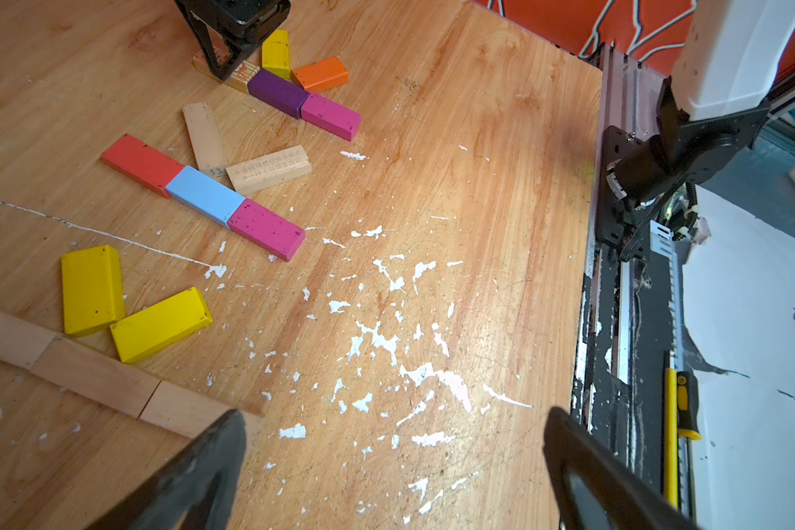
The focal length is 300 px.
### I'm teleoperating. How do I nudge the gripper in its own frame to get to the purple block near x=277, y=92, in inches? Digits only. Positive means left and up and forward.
(5.0, 3.4, 12.0)

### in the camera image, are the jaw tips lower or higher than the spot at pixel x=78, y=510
higher

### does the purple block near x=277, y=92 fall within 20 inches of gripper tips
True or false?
true

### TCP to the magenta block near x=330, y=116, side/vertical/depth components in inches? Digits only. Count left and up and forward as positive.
(2.8, 2.5, 11.7)

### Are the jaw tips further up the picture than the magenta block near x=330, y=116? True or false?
false

